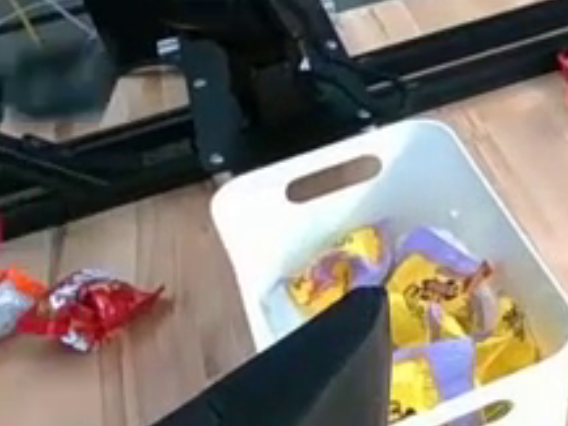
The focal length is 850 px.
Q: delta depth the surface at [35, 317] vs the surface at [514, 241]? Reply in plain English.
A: The distance from the camera to the surface at [35, 317] exceeds that to the surface at [514, 241] by 12.9 cm.
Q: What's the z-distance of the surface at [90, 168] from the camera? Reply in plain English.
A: Along the camera's viewing axis, the surface at [90, 168] is 63.3 cm out.
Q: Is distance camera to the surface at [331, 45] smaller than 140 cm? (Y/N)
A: Y
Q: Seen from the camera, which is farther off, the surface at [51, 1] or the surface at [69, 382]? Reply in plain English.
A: In this photo, of the surface at [51, 1] and the surface at [69, 382], the more distant one is the surface at [51, 1].
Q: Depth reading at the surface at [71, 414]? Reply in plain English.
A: In this image, the depth of the surface at [71, 414] is roughly 50.4 cm.
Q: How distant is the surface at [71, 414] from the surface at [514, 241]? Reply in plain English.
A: In the real scene, the surface at [514, 241] and the surface at [71, 414] are separated by 26.0 cm, point to point.
